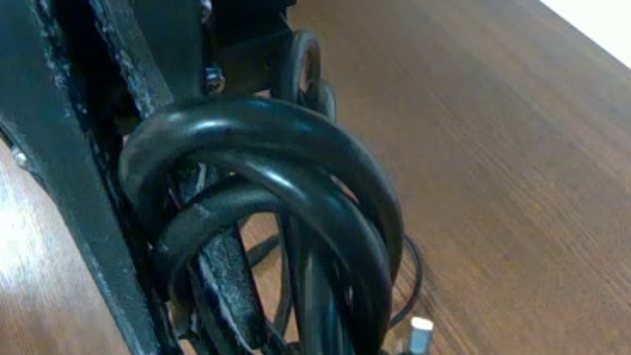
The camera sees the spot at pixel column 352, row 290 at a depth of 7.9 cm.
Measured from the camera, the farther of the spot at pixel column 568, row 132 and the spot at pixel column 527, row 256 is the spot at pixel column 568, row 132.
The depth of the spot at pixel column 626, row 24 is 61.9 cm.
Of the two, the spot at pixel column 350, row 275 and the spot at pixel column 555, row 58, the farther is the spot at pixel column 555, row 58.
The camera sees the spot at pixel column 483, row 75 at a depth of 63.4 cm.
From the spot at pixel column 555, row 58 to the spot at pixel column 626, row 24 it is 8.6 cm.
